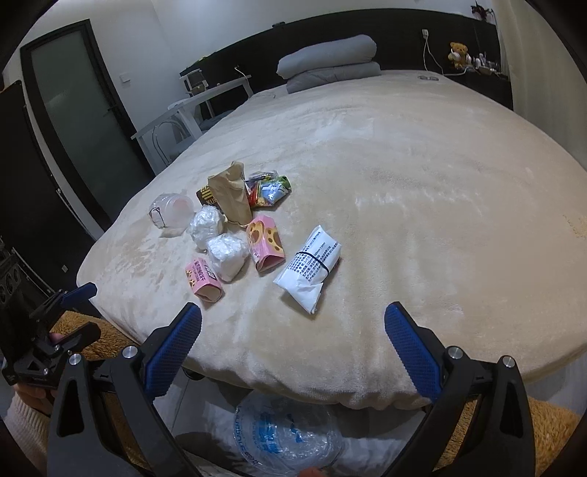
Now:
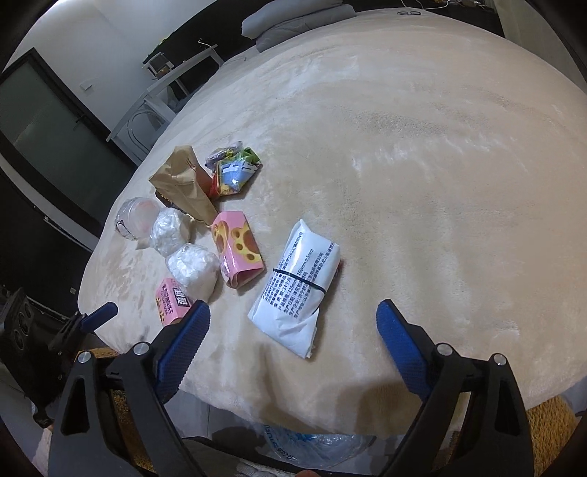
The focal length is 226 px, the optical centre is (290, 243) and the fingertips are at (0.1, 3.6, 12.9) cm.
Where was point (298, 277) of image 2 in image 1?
[314, 257]
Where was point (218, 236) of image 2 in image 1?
[255, 231]
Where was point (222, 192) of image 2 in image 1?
[258, 203]
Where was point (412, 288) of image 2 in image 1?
[385, 278]
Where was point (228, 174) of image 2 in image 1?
[267, 191]
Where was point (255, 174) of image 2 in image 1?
[286, 195]
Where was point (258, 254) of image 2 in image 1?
[282, 249]
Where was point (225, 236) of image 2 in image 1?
[261, 231]
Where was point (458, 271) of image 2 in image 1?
[417, 271]
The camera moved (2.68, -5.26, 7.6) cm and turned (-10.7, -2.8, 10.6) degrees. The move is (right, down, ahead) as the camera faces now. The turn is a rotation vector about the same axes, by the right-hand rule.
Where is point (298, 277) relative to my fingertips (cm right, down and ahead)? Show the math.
Match in image 1: (314, 257)
Lens distortion: small
With the camera's turn undone = (314, 257) rotated by (10.7, 2.8, -10.6) degrees = (324, 209)
Disparity in y = 209 - 277 = -68 px
Pixels from centre = 209 - 243 = -34 px
Depth = (focal length * move down - pixels from centre * move ahead) / disparity = (226 * (-5.26) - (-34) * 7.6) / (-68) = (-1188.76 - (-258.4)) / (-68) = -930.36 / (-68) = 13.7 cm
Right of the camera = (x - centre x) * depth / focal length = (298 - 290) * 13.7 / 226 = 0.5 cm
Down from the camera = (y - centre y) * depth / focal length = (277 - 243) * 13.7 / 226 = 2.1 cm
Offset = (right, down, depth) - fingertips = (0.5, 2.1, 13.7) - (0.1, 3.6, 12.9) = (0.4, -1.5, 0.8) cm
Between the fingers? maybe
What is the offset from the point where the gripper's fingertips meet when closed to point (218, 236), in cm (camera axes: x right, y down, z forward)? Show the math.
Match in image 1: (255, 231)
Lens distortion: small
With the camera's turn undone = (255, 231) rotated by (10.7, 2.8, -10.6) degrees = (260, 194)
Disparity in x = 260 - 218 = 42 px
Pixels from centre = 260 - 290 = -30 px
Depth = (focal length * move right - pixels from centre * move ahead) / disparity = (226 * 2.68 - (-30) * 7.6) / 42 = (605.68 - (-228)) / 42 = 833.68 / 42 = 19.8 cm
Right of the camera ≈ -6.5 cm
Down from the camera ≈ -0.7 cm
Offset = (right, down, depth) - fingertips = (-6.5, -0.7, 19.8) - (0.1, 3.6, 12.9) = (-6.6, -4.3, 6.9) cm
Between the fingers? no
